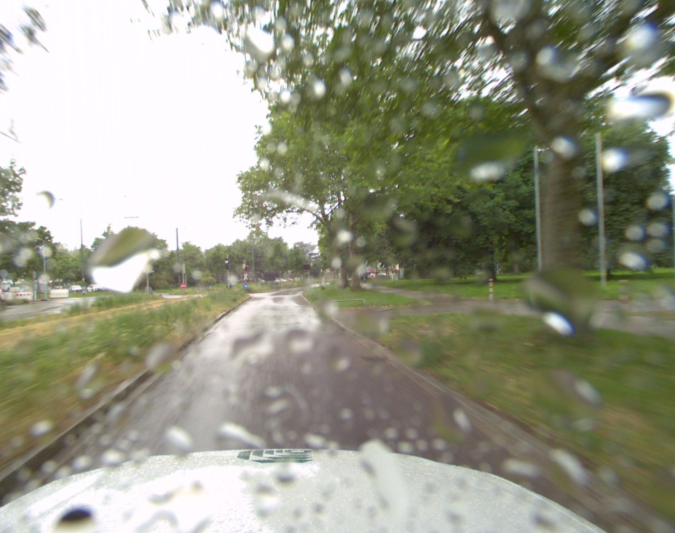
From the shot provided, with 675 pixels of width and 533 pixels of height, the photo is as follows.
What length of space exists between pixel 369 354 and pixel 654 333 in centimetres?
500

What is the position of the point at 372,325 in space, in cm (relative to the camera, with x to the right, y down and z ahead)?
(86, 165, 1301)

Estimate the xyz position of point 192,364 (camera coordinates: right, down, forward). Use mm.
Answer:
(-2701, 1774, 7901)

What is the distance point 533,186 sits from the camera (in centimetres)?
3503

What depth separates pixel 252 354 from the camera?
912cm

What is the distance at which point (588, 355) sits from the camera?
24.0 feet

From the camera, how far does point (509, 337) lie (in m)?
9.10

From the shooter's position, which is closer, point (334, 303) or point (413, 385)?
point (413, 385)

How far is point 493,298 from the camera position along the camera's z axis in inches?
853

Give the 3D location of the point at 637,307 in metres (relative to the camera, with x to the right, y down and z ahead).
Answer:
(9.11, 1.29, 15.76)

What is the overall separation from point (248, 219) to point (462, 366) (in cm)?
2969

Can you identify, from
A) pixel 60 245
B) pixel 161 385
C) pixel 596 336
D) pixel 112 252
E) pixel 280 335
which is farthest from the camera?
pixel 112 252

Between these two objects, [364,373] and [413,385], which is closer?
[413,385]

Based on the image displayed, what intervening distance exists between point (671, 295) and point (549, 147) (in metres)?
15.4

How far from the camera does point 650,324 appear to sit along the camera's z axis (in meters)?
11.1

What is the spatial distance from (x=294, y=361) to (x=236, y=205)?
1162 inches

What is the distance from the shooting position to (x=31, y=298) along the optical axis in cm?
4728

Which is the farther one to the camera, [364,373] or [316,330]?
[316,330]

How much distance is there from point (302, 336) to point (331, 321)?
4031mm

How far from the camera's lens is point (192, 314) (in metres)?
12.6

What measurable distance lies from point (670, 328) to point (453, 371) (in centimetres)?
596

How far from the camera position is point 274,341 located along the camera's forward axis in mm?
11046

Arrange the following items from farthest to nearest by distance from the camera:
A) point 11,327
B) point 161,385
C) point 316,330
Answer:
point 11,327 → point 316,330 → point 161,385
